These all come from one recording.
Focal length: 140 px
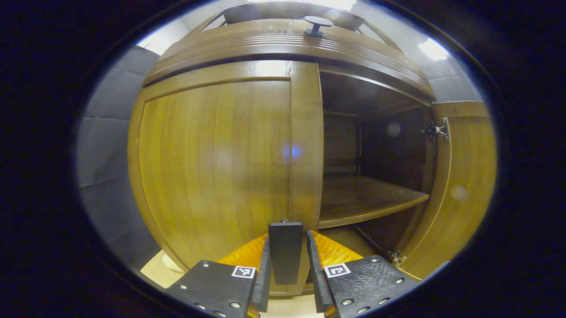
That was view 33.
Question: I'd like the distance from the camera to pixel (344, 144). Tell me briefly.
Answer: Maybe 57.8 centimeters.

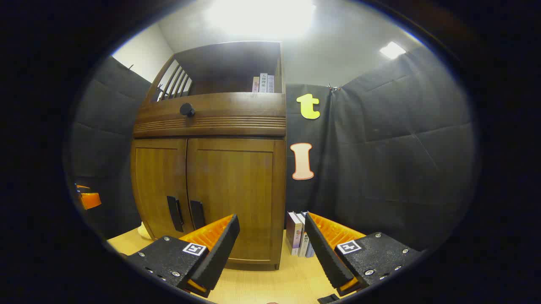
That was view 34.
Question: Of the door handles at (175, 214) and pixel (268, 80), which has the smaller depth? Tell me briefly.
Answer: I'd say the door handles at (175, 214).

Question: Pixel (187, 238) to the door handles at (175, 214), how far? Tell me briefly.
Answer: Looks like 43.7 centimeters.

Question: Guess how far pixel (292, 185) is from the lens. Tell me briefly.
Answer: It's roughly 116.8 centimeters from the lens.

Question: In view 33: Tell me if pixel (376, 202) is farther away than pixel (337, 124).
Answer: nope

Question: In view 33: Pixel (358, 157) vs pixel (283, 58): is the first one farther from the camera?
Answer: yep

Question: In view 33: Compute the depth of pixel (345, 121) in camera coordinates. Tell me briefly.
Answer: Estimated at 56.5 centimeters.

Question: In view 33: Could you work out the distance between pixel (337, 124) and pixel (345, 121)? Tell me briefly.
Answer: It comes to 4.4 centimeters.

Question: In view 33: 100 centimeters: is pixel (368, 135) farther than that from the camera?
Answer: nope

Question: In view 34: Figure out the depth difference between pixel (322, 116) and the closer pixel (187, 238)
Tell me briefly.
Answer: Roughly 107.7 centimeters.

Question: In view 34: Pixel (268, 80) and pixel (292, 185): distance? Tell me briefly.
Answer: About 95.3 centimeters, straight-line.

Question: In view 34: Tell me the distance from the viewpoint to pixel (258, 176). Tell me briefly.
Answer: 37.5 centimeters, roughly.

